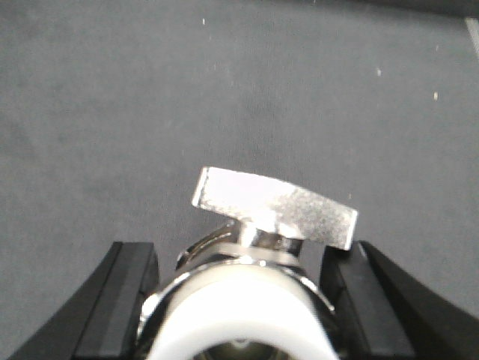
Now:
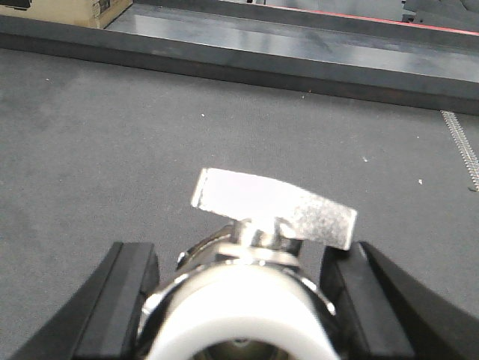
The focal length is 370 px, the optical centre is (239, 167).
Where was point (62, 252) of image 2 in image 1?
[63, 165]
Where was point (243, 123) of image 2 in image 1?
[248, 31]
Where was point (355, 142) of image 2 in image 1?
[370, 52]
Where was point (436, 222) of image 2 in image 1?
[448, 137]
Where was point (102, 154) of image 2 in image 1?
[96, 64]
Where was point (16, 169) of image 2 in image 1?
[7, 79]
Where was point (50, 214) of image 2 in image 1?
[47, 128]
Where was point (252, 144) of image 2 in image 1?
[258, 54]
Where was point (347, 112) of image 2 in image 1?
[363, 18]
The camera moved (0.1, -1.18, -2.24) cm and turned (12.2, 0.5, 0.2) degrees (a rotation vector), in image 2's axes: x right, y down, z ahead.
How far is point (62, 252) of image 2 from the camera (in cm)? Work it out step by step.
Same point in image 1: (63, 165)
Lens distortion: small
Corrected for the turn = (63, 165) rotated by (-12.2, -0.5, -0.2) degrees = (55, 246)
Shift in x = 55 - 62 = -7 px, too small to triangulate
Estimated depth: about 50.5 cm
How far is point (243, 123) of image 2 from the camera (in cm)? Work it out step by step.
Same point in image 1: (248, 31)
Lens distortion: small
Corrected for the turn = (248, 31) rotated by (-12.2, -0.5, -0.2) degrees = (244, 115)
Shift in y = 115 - 123 = -8 px, too small to triangulate
Estimated depth: about 72.6 cm
